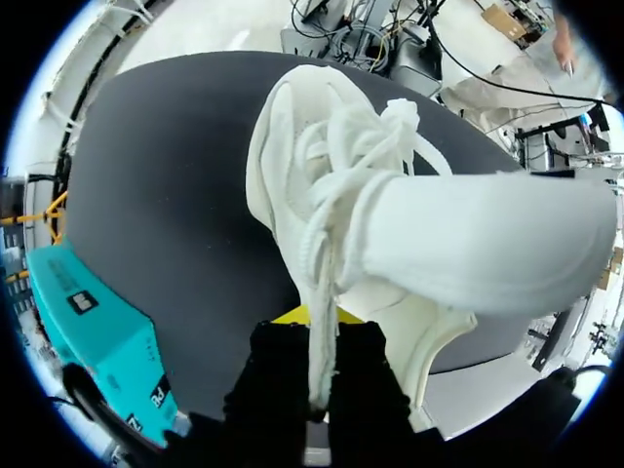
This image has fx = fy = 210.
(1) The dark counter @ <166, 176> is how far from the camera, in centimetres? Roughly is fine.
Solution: Roughly 20 centimetres
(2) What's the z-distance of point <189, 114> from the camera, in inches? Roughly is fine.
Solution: Roughly 8 inches
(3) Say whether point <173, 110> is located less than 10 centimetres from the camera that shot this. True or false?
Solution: False
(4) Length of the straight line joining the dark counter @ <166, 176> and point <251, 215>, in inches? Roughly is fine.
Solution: Roughly 5 inches
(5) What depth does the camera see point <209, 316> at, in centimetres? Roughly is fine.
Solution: Roughly 22 centimetres
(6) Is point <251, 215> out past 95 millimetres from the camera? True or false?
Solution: True
